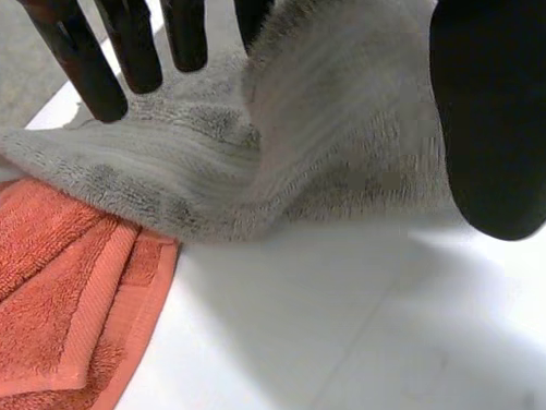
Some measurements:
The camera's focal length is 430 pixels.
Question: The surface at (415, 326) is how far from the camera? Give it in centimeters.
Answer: about 15.7 cm

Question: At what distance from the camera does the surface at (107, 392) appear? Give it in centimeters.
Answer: about 19.1 cm

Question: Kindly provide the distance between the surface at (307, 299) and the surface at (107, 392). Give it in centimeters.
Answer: about 10.0 cm

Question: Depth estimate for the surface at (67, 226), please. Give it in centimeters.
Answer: about 24.6 cm

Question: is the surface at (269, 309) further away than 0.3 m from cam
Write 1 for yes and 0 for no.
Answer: 0

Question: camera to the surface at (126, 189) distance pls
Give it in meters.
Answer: about 0.241 m

